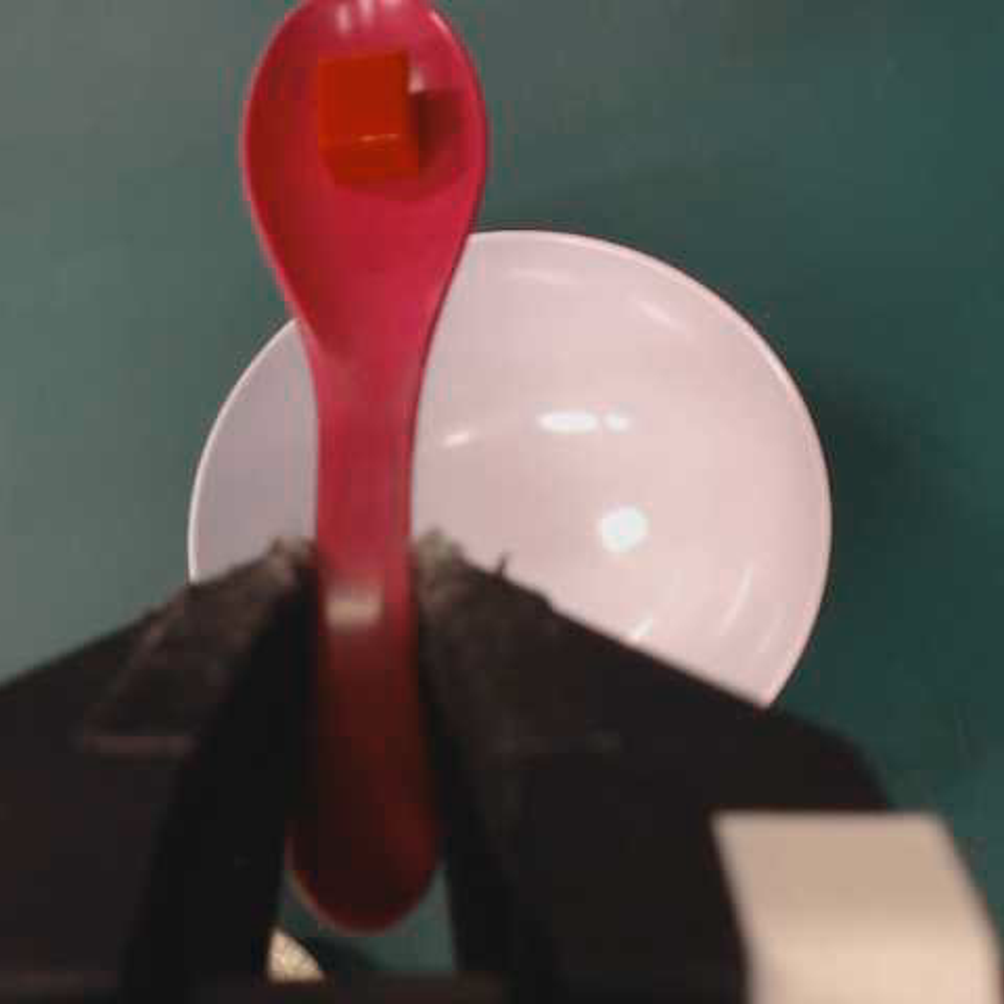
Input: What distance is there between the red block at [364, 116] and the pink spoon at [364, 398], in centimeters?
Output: ~3.5 cm
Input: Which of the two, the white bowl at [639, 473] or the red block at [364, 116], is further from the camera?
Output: the white bowl
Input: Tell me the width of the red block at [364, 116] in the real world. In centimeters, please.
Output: ~1.2 cm
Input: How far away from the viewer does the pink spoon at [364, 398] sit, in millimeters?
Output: ~164 mm
